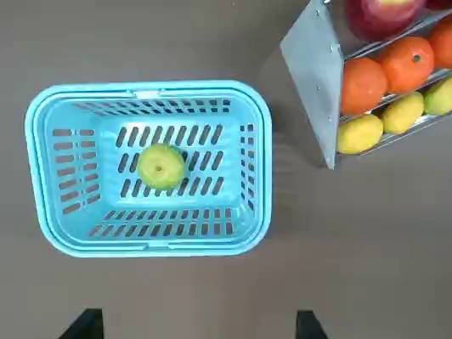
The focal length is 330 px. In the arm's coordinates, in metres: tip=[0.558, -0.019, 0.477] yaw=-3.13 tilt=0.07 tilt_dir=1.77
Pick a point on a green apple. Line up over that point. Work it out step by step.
Green apple: at (161, 165)
Where the gripper would land: (215, 186)
Error right in the picture ≈ -0.088 m
Error up in the picture ≈ 0.044 m
Picture right, in the arm's axes = (cos(yaw), sin(yaw)) = (cos(-3.13), sin(-3.13)) = (-1.000, -0.012)
Picture up, in the arm's axes = (-sin(yaw), cos(yaw)) = (0.012, -1.000)
Move = error right * picture right + error up * picture up = -0.088 * (-1.000, -0.012) + 0.044 * (0.012, -1.000) = (0.089, -0.043) m
Target = tip + move = (0.558, -0.019) + (0.089, -0.043) = (0.647, -0.062) m
Length of the move = sqrt(0.089^2 + (-0.043)^2) = 0.099 m
Already lined up (within 0.02 m)? 0.099 >= 0.02, so no
